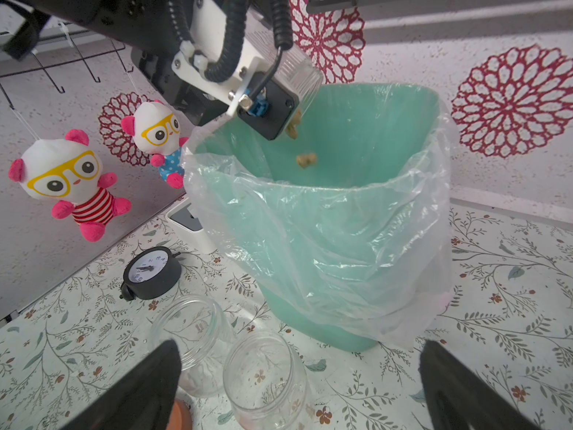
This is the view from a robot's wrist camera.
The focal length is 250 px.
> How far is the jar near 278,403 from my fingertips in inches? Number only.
5.6
